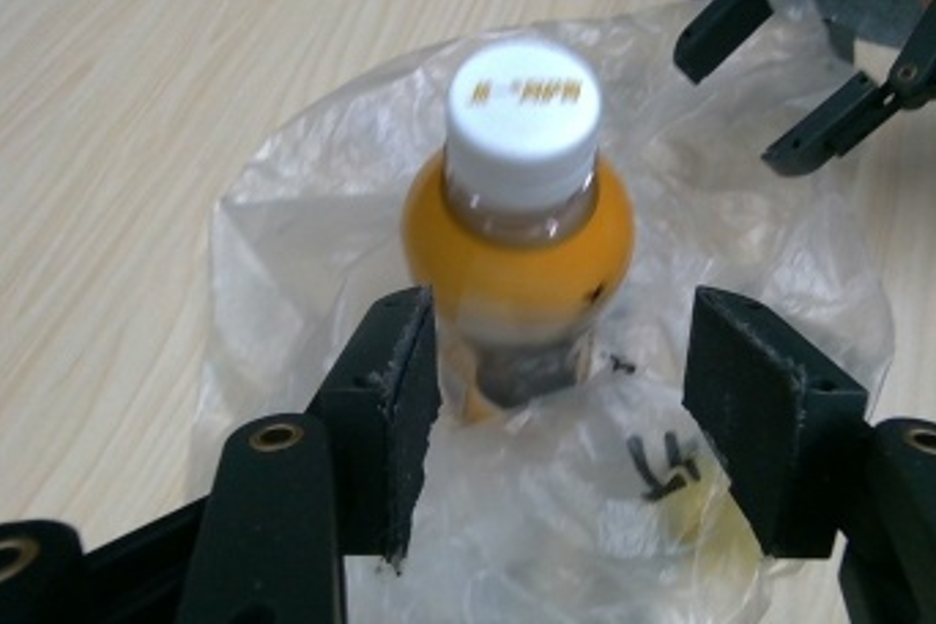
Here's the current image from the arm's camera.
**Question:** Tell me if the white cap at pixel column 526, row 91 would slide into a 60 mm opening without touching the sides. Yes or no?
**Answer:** yes

